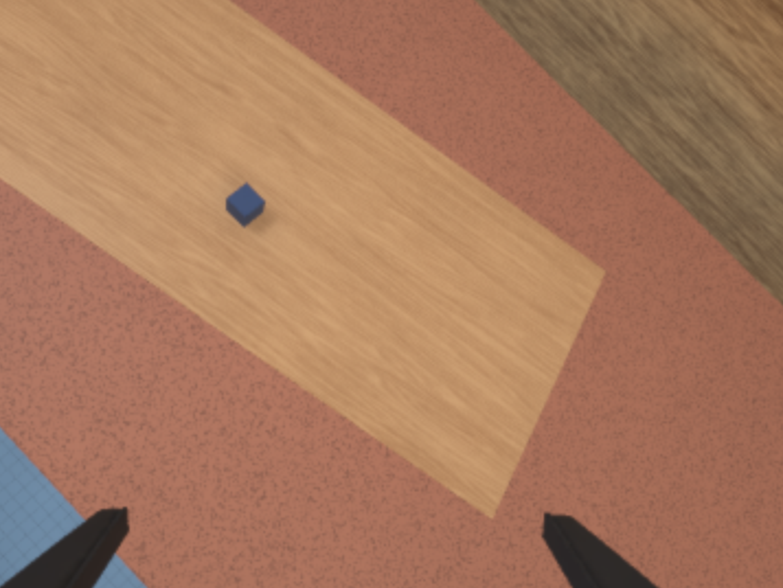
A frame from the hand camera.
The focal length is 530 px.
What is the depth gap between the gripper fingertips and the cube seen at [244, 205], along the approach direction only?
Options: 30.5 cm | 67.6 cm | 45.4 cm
30.5 cm
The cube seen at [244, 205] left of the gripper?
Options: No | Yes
Yes
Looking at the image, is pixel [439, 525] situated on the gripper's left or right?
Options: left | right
right
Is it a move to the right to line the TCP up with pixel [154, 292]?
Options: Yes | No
No
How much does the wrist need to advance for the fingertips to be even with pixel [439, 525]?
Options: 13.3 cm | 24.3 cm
24.3 cm
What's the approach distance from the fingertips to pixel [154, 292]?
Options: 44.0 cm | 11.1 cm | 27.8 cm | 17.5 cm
27.8 cm
